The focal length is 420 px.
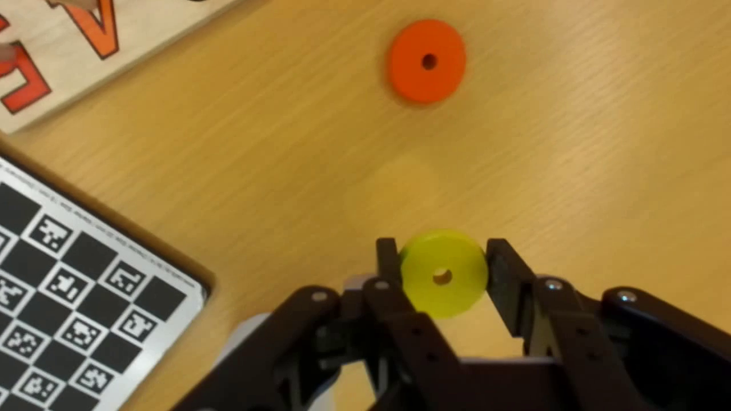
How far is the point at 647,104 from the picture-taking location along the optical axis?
221mm

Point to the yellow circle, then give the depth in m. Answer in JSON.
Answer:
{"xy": [424, 296], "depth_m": 0.166}

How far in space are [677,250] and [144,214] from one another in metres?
0.304

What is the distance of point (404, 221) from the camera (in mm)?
229

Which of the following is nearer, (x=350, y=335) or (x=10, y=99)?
(x=350, y=335)

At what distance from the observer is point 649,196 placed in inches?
9.41

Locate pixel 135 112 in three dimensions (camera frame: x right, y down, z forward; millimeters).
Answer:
(-109, -45, 197)

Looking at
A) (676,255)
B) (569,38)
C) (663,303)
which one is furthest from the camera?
(676,255)

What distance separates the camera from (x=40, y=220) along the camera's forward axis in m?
0.201

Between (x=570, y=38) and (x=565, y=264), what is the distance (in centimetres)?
12.5

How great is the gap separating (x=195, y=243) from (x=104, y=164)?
5.7 centimetres

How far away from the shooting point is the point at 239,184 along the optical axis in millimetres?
213

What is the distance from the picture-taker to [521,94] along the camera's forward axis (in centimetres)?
21.3

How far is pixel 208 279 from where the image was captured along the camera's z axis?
228 millimetres

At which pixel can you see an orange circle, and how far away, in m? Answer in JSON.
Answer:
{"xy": [428, 40], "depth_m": 0.190}

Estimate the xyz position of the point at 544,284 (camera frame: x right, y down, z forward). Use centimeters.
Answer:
(5.3, 2.3, 12.6)

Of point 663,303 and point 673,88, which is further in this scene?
point 673,88

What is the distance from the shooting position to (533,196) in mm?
232

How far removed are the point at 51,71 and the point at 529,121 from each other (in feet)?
0.728
